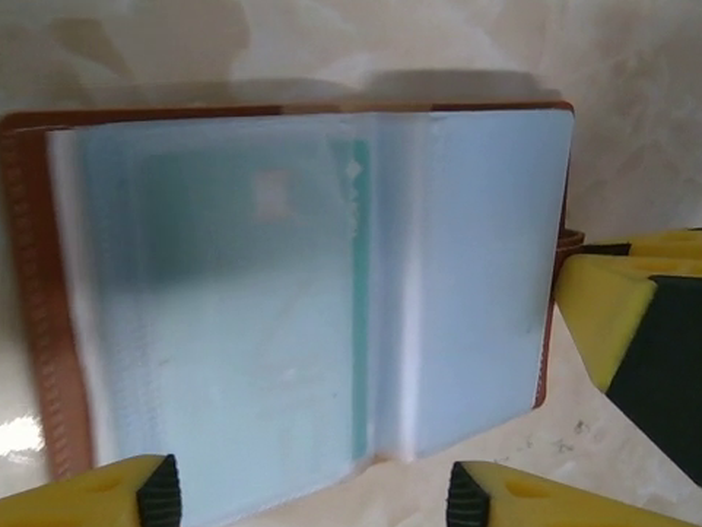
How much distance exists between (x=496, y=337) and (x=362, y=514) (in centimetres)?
7.0

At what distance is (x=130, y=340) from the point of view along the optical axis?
0.371 ft

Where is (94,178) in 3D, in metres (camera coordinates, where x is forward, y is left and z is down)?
(0.104, 0.048, -0.016)

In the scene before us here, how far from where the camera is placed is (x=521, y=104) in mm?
174

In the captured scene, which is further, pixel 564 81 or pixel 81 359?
pixel 564 81

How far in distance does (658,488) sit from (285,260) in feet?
0.853

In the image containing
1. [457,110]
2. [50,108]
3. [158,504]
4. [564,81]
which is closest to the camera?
[158,504]

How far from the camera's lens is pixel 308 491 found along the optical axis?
14.7 centimetres

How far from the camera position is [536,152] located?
0.160 meters

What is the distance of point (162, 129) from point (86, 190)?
0.018 meters

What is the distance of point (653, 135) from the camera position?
0.219 meters

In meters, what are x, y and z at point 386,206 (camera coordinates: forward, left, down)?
(0.140, -0.008, -0.014)

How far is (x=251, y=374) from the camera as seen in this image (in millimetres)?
129

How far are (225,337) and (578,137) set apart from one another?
138 millimetres

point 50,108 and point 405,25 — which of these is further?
point 405,25

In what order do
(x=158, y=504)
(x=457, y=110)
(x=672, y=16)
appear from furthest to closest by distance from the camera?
(x=672, y=16) > (x=457, y=110) > (x=158, y=504)

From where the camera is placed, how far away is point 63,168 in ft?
0.339

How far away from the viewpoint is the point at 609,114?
0.662ft

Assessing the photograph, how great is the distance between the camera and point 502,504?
74 millimetres

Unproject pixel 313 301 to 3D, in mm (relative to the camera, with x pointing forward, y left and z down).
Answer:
(134, 9, 9)

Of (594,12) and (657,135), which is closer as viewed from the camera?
(594,12)

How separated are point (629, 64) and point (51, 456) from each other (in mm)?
210

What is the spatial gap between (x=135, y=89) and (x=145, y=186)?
2.2cm
